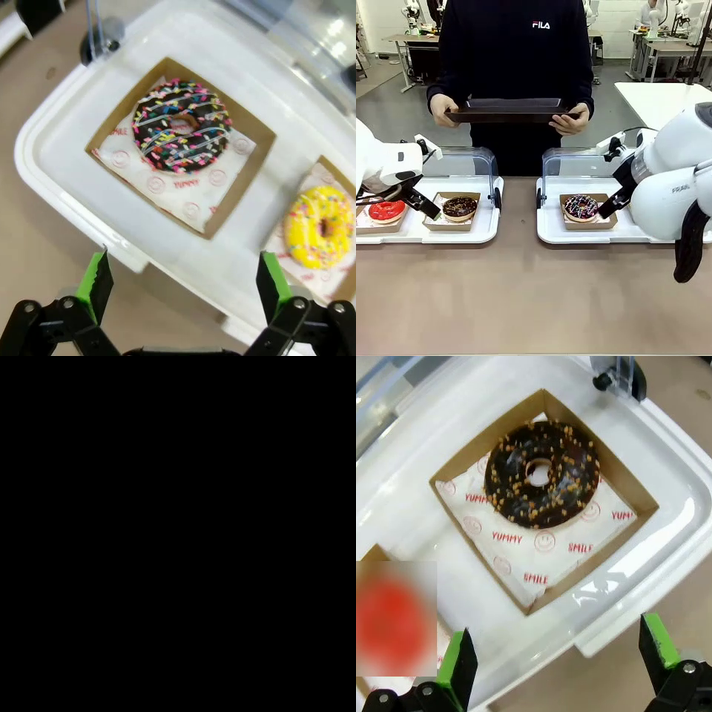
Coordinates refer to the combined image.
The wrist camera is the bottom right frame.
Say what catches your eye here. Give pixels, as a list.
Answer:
- chocolate nut donut (541, 474)

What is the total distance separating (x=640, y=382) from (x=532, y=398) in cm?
9.0

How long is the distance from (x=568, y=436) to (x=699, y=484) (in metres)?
0.113

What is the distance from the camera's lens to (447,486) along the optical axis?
0.271 m

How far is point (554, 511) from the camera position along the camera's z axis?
22.1cm

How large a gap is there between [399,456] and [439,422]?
57mm

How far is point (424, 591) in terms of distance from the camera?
256 mm

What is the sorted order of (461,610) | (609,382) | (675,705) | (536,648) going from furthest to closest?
(461,610) > (536,648) > (609,382) > (675,705)

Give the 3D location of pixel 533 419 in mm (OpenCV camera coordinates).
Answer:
(-1, -102, 261)

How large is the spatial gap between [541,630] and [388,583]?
14.0 cm

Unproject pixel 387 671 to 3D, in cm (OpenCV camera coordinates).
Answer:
(-13.5, 12.6, 23.8)

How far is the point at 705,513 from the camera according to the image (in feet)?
0.717

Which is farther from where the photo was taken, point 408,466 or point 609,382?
point 408,466

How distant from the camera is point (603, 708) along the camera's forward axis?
232 millimetres

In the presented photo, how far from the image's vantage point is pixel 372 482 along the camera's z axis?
302 millimetres

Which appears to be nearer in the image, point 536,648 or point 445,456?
point 536,648

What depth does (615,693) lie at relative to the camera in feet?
0.763

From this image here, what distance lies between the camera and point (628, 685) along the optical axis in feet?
0.757
